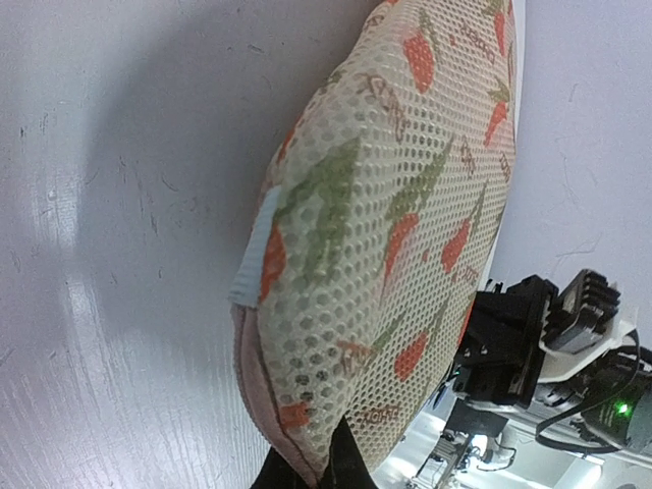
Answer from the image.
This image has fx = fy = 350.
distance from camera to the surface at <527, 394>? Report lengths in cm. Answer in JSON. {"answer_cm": 19}
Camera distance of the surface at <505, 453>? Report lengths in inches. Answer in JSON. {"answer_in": 61}
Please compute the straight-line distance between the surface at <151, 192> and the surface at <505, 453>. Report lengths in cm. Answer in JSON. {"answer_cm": 224}
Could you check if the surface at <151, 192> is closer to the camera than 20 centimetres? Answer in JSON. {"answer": true}
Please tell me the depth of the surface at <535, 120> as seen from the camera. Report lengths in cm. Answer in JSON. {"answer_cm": 60}
